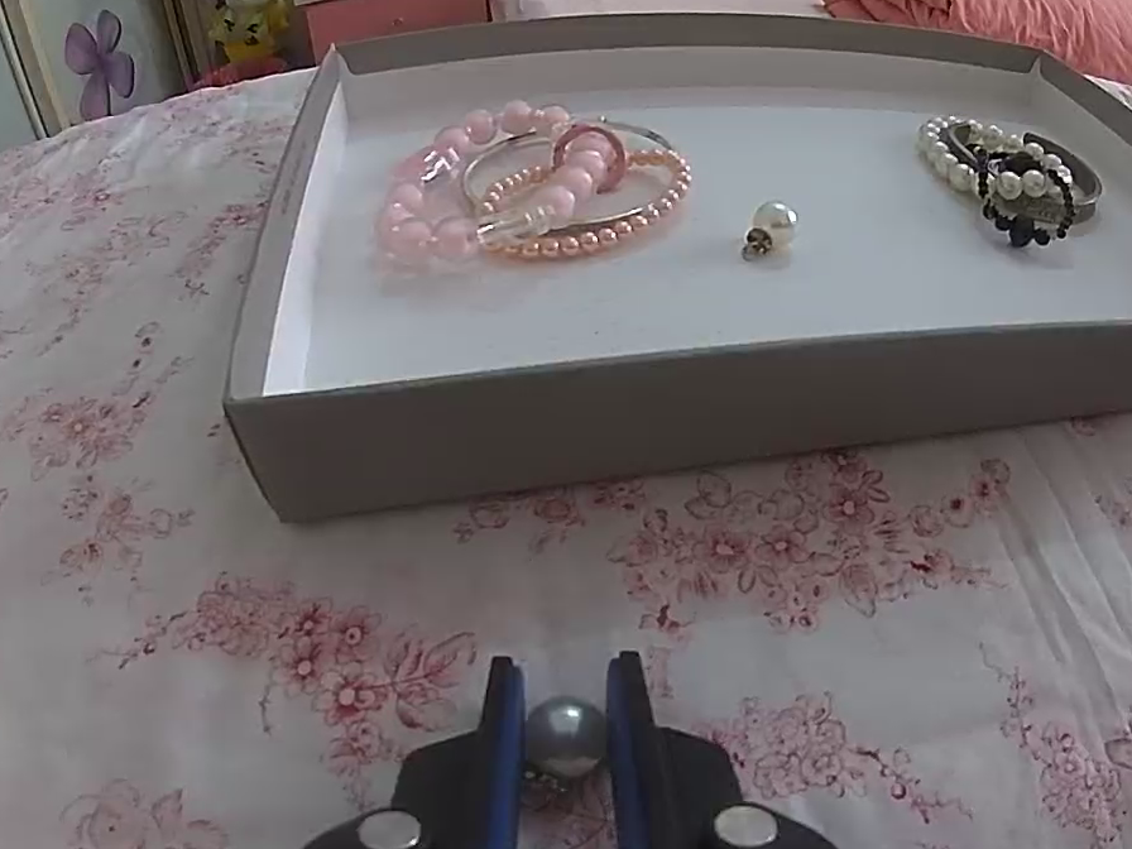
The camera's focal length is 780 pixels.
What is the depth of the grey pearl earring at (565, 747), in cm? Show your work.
Real size ≈ 1.3 cm
Edges: (565, 696), (565, 780)
Size in pixels = 780 − 696 = 84 px
Depth = focal length × real size ÷ size in pixels = 780 × 1.3 ÷ 84 = 12.1 cm
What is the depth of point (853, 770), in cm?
11.9
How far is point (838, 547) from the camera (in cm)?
14.7
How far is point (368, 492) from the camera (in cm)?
14.8
